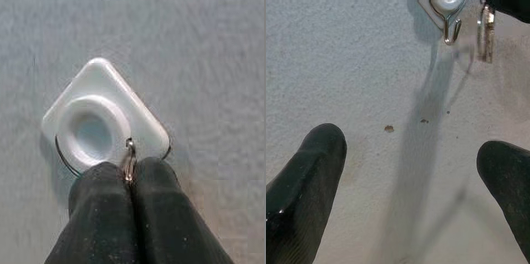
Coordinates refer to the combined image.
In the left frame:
How far away from the viewer does the spot at (71, 170) sit?
a: 46.1 cm
b: 25.2 cm
c: 7.5 cm
d: 13.8 cm
Answer:
d
Please compare the spot at (256, 47) and the spot at (114, 145) and say which is nearer to the camera.
a: the spot at (256, 47)
b: the spot at (114, 145)
Answer:
a
What's the distance to the spot at (263, 40) from the camera position?
a: 21.1 cm
b: 10.3 cm
Answer:
b
Hey, which is nearer the camera, the spot at (153, 244) or the spot at (238, 107)?
a: the spot at (238, 107)
b: the spot at (153, 244)
Answer:
b
what is distance of the spot at (248, 250) to the camera
a: 11.8 cm
b: 1.9 cm
c: 3.5 cm
d: 6.4 cm
Answer:
a
I'd like to know the distance between the spot at (256, 47) and the spot at (71, 170).
a: 26.5 cm
b: 14.1 cm
c: 7.5 cm
Answer:
c
distance the spot at (153, 244) and the spot at (248, 250)
a: 12.8 cm
b: 6.6 cm
Answer:
b
